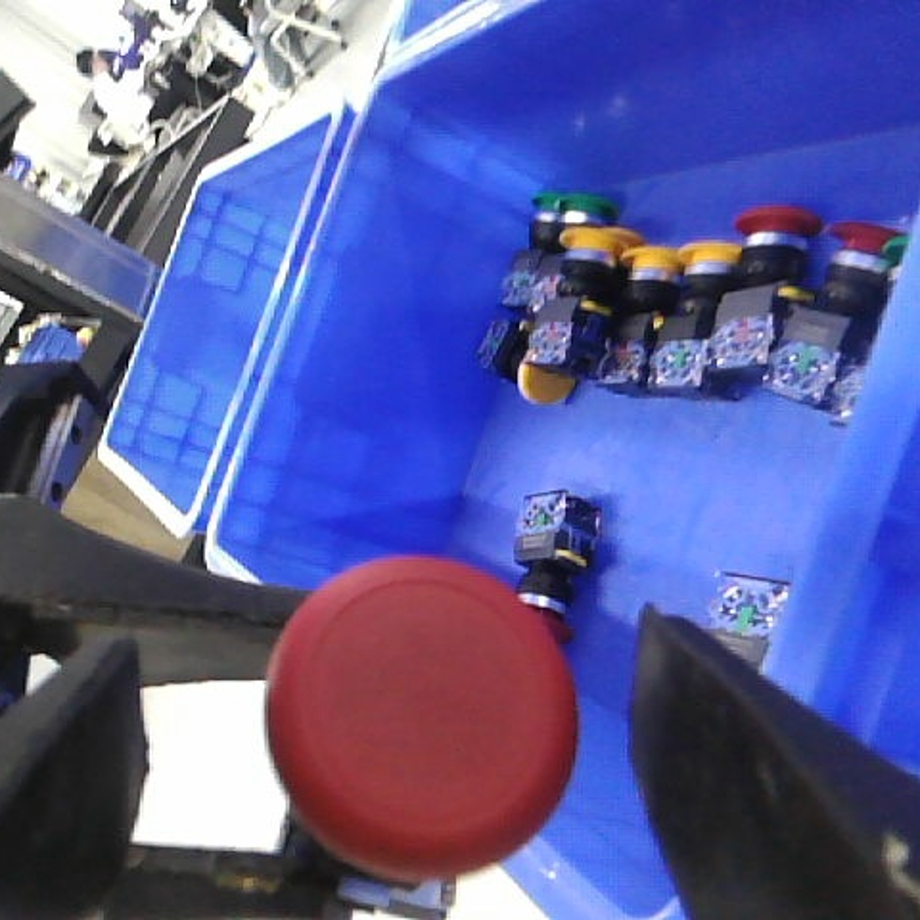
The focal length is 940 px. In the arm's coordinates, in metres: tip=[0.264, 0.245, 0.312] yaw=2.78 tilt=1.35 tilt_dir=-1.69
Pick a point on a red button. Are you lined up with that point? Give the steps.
Red button: at (422, 708)
Spot straight below the gripper: (392, 697)
Offset right in the image ≈ 0.006 m
Offset up in the image ≈ -0.005 m
Image right, in the arm's axes = (cos(yaw), sin(yaw)) = (cos(2.78), sin(2.78)) = (-0.935, 0.354)
Image up, in the arm's axes = (-sin(yaw), cos(yaw)) = (-0.354, -0.935)
Move = offset right · image right + offset up · image up = 0.006 · (-0.935, 0.354) + (-0.005) · (-0.354, -0.935) = (-0.004, 0.007) m
New position = tip + move = (0.264, 0.245) + (-0.004, 0.007) = (0.260, 0.252) m
Distance to move = √((-0.004)² + 0.007²) = 0.008 m
Lined up (within 0.02 m)? 0.008 < 0.02, so yes
